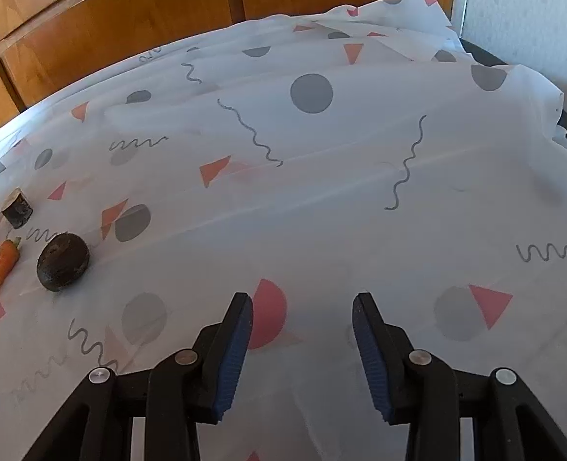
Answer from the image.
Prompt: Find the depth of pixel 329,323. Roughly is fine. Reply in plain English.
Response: From the lens, pixel 329,323 is about 13 centimeters away.

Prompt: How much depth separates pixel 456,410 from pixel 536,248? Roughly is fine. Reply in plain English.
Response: The front-to-back separation from pixel 456,410 back to pixel 536,248 is 8 centimeters.

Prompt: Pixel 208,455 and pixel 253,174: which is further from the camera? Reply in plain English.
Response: Seen from the camera, of pixel 208,455 and pixel 253,174 the further one is pixel 253,174.

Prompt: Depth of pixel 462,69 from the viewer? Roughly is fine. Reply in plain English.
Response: Relative to the camera, pixel 462,69 sits at a depth of 16 centimeters.

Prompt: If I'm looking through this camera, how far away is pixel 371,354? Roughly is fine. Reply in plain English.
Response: The estimated depth of pixel 371,354 from the camera is 8 centimeters.

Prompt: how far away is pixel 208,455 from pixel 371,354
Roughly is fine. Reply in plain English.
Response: The segment joining pixel 371,354 and pixel 208,455 has a length of 9 centimeters.

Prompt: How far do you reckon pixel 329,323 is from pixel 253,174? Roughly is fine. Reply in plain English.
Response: The segment joining pixel 329,323 and pixel 253,174 has a length of 11 centimeters.

